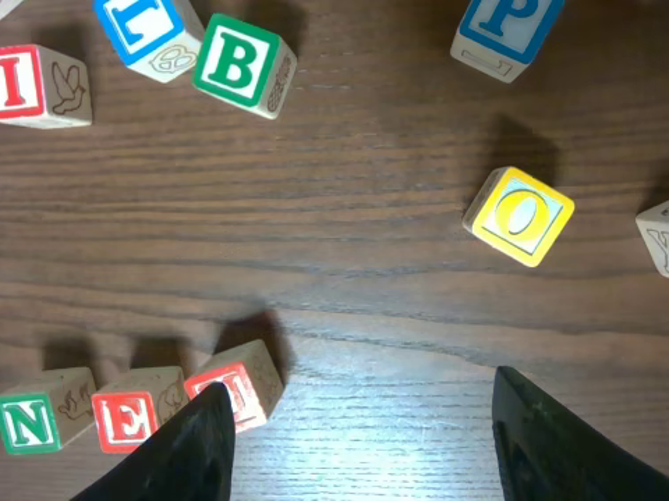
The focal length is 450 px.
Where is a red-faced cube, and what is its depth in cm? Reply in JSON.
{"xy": [34, 78], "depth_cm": 18.9}
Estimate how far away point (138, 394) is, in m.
0.203
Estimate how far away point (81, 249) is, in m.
0.229
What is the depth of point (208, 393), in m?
0.086
